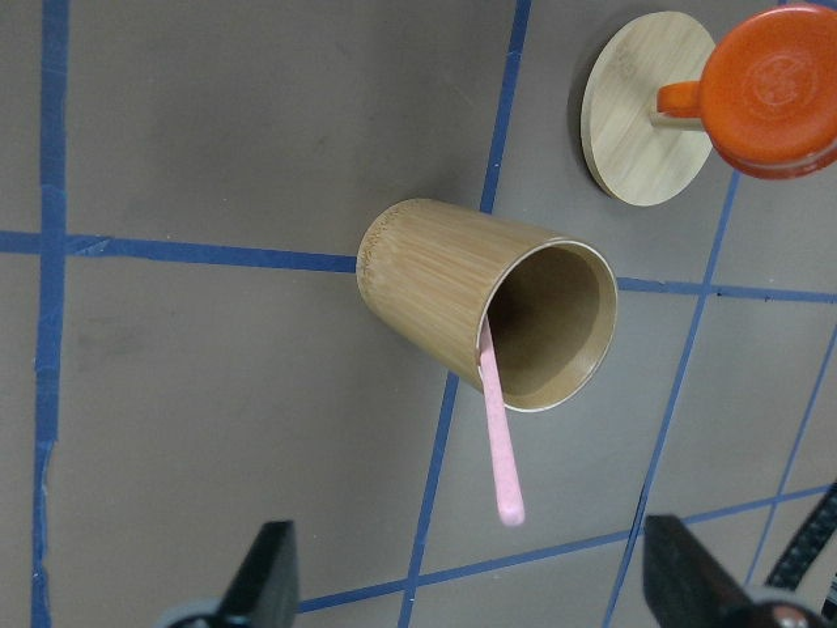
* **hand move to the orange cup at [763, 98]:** Right by 0.138 m; up by 0.143 m; forward by 0.118 m.
